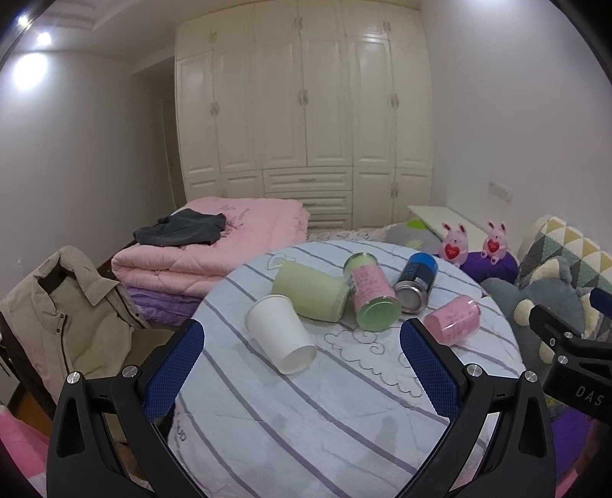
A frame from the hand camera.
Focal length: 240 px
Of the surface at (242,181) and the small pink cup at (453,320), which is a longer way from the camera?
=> The surface at (242,181), I'd say.
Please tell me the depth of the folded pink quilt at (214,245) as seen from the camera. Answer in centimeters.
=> Around 100.2cm.
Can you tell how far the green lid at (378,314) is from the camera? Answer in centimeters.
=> Roughly 30.9cm.
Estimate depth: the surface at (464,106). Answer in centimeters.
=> It's roughly 118.5cm from the lens.
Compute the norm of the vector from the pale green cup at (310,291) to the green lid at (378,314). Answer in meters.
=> Estimated: 0.103m.
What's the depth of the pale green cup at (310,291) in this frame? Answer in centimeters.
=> Close to 33.6cm.
